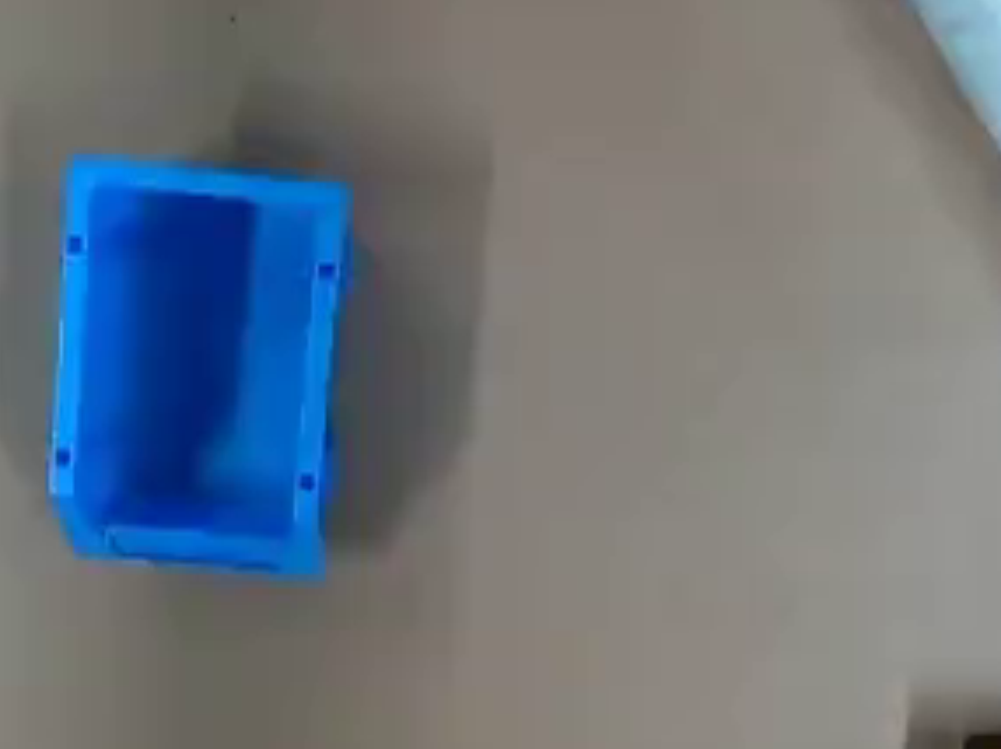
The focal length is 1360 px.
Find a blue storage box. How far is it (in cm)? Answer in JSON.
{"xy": [201, 292], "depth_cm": 62.5}
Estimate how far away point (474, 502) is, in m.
0.65
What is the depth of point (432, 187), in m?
0.62
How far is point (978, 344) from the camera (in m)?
0.63
